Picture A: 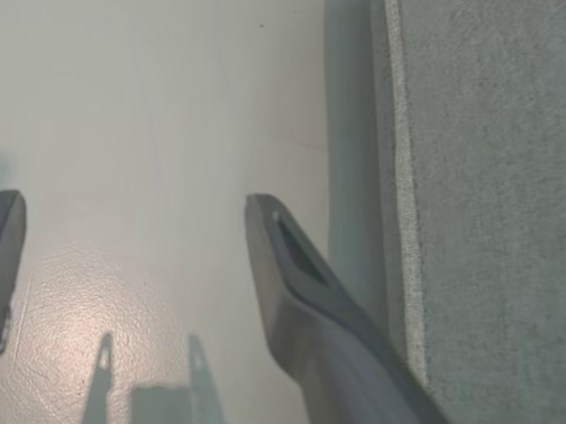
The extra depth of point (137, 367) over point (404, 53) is 0.050 m.
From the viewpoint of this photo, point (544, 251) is 0.171 m away.
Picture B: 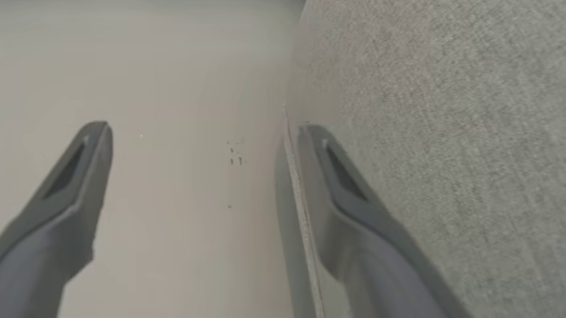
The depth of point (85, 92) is 0.477 m.
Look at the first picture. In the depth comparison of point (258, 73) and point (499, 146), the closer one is point (499, 146).
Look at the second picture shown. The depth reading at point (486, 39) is 0.161 m.
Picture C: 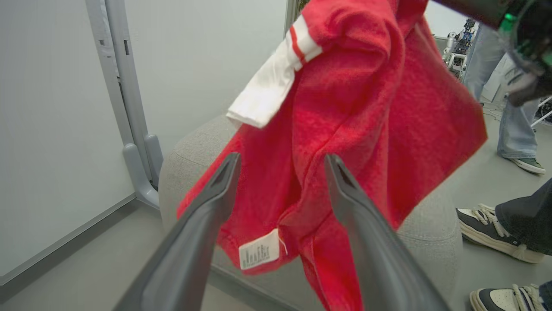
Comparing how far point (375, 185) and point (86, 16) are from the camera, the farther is point (86, 16).
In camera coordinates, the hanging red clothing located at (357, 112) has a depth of 0.126 m.
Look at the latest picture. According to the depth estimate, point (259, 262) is 0.153 m from the camera.
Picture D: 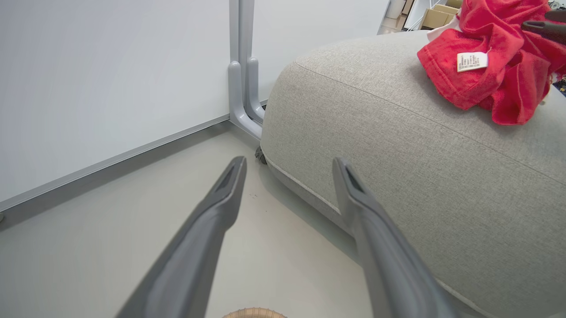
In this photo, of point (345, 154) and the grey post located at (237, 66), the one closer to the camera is point (345, 154).
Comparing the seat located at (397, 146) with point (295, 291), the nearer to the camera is the seat located at (397, 146).
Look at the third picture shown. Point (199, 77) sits 0.757 m from the camera.
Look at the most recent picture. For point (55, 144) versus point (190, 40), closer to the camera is point (55, 144).
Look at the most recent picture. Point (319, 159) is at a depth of 0.377 m.
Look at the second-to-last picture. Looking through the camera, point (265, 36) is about 1.084 m away.
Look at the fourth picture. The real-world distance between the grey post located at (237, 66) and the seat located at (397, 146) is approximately 0.464 m.
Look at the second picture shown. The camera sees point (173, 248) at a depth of 0.408 m.
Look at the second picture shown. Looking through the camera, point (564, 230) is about 0.132 m away.
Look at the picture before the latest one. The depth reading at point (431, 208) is 0.296 m.
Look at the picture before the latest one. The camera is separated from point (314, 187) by 0.134 m.
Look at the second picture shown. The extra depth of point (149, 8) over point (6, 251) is 0.492 m.
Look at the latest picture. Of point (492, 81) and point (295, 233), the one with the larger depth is point (295, 233).
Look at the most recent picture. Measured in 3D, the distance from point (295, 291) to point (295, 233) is 0.116 m.
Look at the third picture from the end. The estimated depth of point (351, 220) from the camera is 0.086 m.
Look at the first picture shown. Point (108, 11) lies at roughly 0.360 m from the camera.
